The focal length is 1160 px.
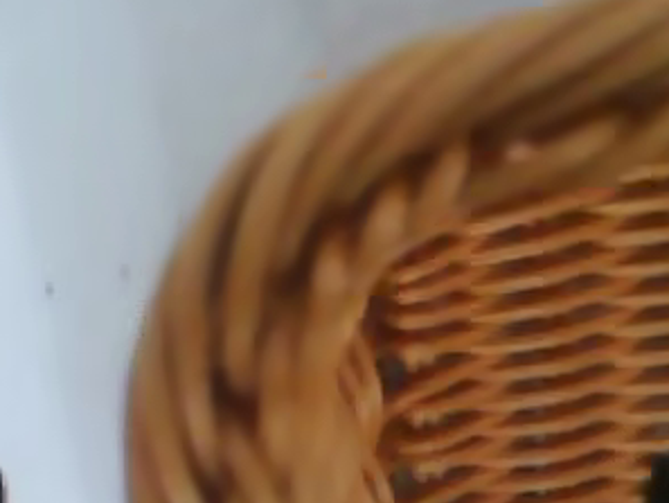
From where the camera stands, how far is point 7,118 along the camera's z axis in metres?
0.180

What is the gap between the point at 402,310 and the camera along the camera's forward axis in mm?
187

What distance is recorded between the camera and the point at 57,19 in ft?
0.581

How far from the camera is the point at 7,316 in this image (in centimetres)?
18.9

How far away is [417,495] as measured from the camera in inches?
7.78

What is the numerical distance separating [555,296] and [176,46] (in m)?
0.073

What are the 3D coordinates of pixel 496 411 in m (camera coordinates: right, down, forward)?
(0.027, 0.027, 0.195)

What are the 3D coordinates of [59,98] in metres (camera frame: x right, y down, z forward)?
(-0.042, -0.023, 0.180)

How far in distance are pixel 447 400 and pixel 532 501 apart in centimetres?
2.8

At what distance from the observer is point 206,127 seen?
0.611 ft

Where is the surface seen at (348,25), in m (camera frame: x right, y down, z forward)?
(0.002, -0.036, 0.186)

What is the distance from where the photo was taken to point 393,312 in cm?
18.6

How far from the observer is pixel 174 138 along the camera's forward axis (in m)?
0.186

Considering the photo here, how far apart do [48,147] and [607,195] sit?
0.089 m

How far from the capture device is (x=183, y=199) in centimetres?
18.9
